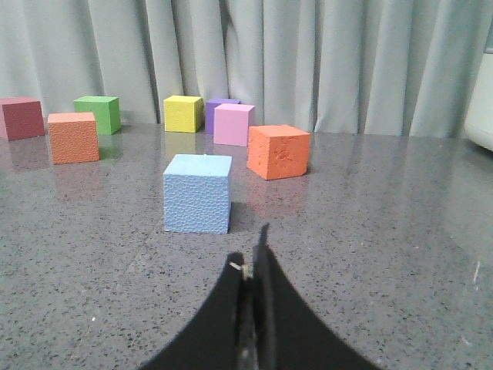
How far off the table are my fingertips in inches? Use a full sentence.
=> To bring its tips level with the table, the hand must descend 4.2 in.
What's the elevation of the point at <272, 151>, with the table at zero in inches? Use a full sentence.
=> The point at <272, 151> is 1.6 in above the table.
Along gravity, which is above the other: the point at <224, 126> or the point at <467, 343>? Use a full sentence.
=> The one that's higher is the point at <224, 126>.
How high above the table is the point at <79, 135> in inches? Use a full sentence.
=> Measured up from the table, the point at <79, 135> is at 1.6 in.
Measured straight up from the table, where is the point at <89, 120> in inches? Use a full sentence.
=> Measured up from the table, the point at <89, 120> is at 2.4 in.
